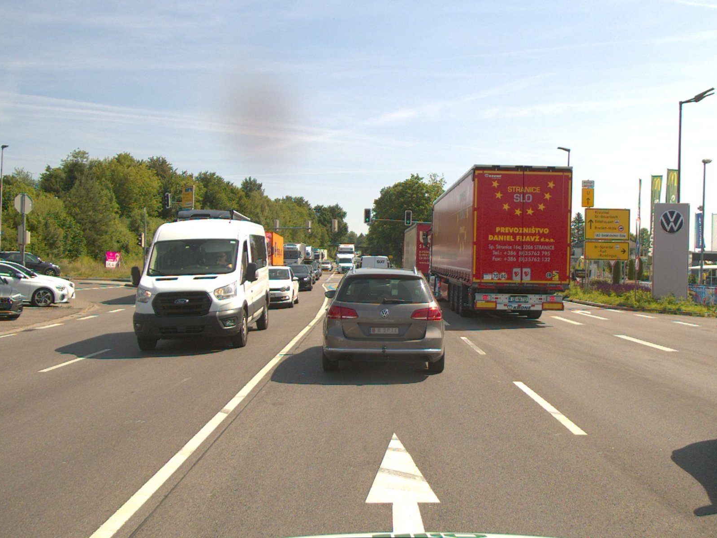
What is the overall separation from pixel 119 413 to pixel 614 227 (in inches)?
1242

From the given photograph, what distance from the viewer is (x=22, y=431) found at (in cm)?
712

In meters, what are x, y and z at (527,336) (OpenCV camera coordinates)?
(3.68, 1.41, 15.66)

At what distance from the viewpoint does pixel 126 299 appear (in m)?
35.1

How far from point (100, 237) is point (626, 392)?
67.5 meters

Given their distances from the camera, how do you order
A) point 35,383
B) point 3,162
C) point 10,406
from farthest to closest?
point 3,162 → point 35,383 → point 10,406

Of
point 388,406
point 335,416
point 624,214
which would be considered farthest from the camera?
point 624,214

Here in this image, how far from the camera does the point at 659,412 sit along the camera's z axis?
7494 millimetres

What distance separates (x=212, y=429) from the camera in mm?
6685

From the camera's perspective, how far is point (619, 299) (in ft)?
93.0

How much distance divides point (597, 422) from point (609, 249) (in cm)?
3003

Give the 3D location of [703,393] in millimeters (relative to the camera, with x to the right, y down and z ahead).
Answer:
(4172, 1439, 8589)

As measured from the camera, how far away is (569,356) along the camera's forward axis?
1228 centimetres

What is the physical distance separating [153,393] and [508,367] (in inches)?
203

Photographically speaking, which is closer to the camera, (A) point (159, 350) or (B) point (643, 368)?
(B) point (643, 368)

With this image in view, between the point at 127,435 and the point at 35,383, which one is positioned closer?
the point at 127,435

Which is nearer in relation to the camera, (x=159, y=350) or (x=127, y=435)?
(x=127, y=435)

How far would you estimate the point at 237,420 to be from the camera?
713 cm

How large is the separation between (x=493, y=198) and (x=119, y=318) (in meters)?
12.6

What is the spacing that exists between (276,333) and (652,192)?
48434mm

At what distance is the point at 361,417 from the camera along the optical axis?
7.31 metres

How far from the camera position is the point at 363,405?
7.88 metres

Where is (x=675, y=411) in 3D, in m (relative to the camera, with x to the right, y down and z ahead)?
(3.40, 1.45, 7.63)
